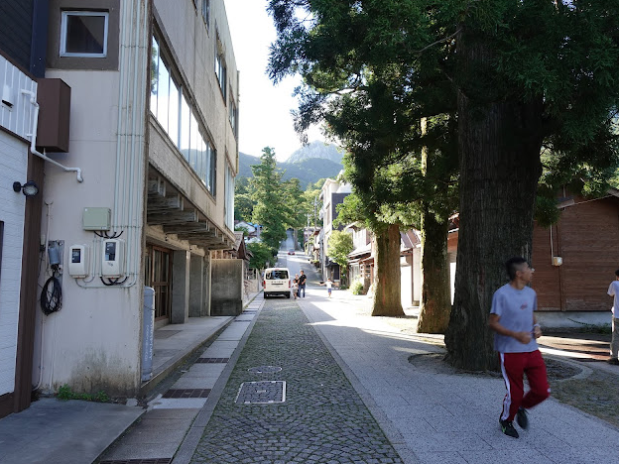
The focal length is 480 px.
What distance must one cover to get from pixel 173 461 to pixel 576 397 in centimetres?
522

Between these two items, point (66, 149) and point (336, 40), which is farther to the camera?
point (336, 40)

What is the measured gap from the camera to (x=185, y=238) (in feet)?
49.1

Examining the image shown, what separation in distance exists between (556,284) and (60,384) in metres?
13.7

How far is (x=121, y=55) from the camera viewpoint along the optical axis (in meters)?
6.76

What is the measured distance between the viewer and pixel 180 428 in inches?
205

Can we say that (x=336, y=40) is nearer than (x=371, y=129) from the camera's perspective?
Yes

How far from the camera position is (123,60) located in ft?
22.1

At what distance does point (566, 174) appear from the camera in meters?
10.8

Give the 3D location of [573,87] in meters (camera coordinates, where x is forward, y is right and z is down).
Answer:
(6.19, 3.41, -1.86)

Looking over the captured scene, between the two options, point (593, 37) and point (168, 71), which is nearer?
point (593, 37)

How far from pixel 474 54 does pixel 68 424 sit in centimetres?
810

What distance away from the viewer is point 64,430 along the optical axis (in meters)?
4.92

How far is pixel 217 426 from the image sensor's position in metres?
5.26

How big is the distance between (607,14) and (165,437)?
7.18 meters

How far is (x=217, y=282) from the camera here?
19.6 m

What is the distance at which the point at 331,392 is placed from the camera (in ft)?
22.3

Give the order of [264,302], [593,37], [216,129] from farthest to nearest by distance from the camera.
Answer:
[264,302] > [216,129] > [593,37]

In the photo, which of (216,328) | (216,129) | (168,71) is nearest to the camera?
(168,71)

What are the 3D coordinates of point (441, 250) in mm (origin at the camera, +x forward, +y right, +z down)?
(12930, 3565, 494)

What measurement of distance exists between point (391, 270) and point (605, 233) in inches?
276

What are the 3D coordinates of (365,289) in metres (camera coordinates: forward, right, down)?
(35.62, 4.16, 4.23)

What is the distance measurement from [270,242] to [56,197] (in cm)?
5616
